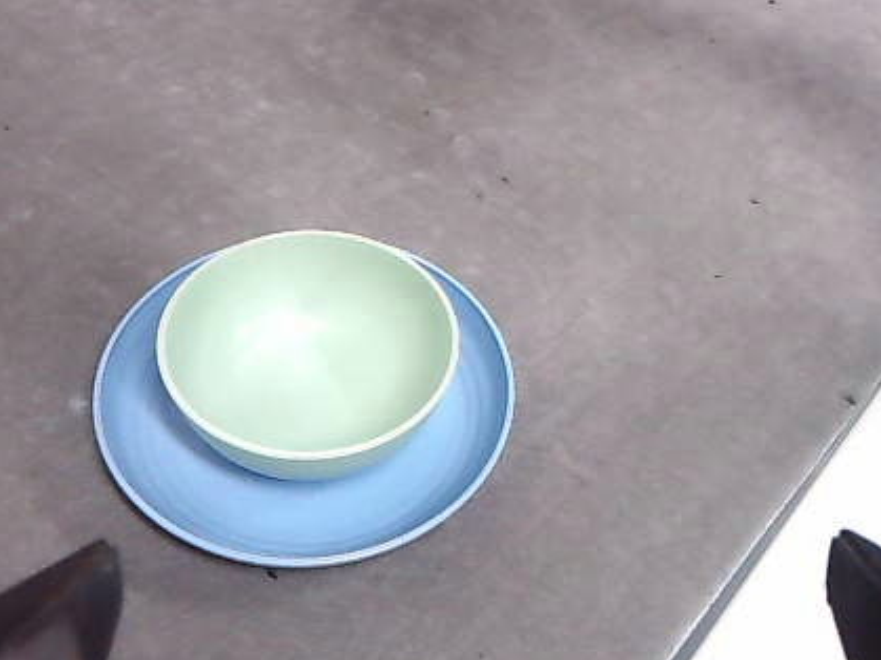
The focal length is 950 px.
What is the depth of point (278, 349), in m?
0.50
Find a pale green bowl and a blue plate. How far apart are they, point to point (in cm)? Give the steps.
Pale green bowl: at (305, 352), depth ≈ 50.1 cm
Blue plate: at (240, 516), depth ≈ 43.9 cm
Difference across the image ≈ 7.6 cm
Depth difference = 50.1 - 43.9 = 6.2 cm
Total distance = sqrt(difference across the image^2 + depth difference^2) = sqrt(7.6^2 + 6.2^2) = 9.8 cm
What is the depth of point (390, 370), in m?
0.49
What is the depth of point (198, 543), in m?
0.42
